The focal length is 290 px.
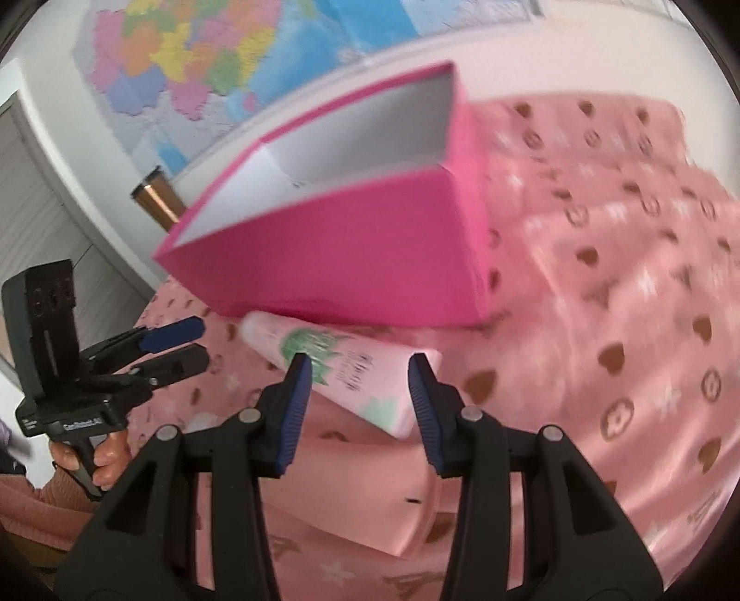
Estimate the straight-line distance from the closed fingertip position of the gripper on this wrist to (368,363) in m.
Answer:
0.032

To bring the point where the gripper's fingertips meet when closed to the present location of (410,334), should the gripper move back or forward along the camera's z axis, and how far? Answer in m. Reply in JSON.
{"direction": "forward", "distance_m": 0.050}

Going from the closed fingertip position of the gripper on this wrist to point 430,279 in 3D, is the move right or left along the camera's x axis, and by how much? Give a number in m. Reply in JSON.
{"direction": "right", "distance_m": 0.034}

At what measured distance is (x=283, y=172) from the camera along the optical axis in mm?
402

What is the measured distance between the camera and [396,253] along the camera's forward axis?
129 millimetres

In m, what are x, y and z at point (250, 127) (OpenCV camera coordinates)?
(-0.181, -0.272, 0.395)

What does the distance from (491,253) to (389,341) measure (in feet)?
0.317

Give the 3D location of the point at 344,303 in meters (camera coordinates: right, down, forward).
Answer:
(-0.009, 0.008, 0.183)

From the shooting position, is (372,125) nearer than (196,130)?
Yes

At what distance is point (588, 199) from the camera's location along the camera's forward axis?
0.170 meters

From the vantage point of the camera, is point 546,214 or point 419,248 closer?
point 419,248

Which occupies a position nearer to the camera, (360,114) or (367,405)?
(367,405)

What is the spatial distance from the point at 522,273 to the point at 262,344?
0.615 ft

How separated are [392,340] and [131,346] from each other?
204mm

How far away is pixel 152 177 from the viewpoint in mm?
412

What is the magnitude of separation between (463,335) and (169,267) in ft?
0.863

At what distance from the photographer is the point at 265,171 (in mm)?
373

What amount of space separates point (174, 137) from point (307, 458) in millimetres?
641

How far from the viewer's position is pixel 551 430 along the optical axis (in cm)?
6.5

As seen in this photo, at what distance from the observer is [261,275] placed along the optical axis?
7.31 inches

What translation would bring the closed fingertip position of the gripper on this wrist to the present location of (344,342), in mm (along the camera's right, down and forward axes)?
(-10, -5, 43)

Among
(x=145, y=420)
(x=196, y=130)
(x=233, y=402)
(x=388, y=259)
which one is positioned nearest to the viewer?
(x=388, y=259)

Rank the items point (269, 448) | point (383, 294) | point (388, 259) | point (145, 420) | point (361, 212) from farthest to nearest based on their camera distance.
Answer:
point (145, 420) → point (383, 294) → point (388, 259) → point (361, 212) → point (269, 448)

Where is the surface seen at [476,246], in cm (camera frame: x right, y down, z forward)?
(5.5, -2.1, 12.5)

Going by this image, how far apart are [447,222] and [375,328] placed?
4.22 inches

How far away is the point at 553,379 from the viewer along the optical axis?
11.7 cm

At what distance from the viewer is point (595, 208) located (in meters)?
0.158
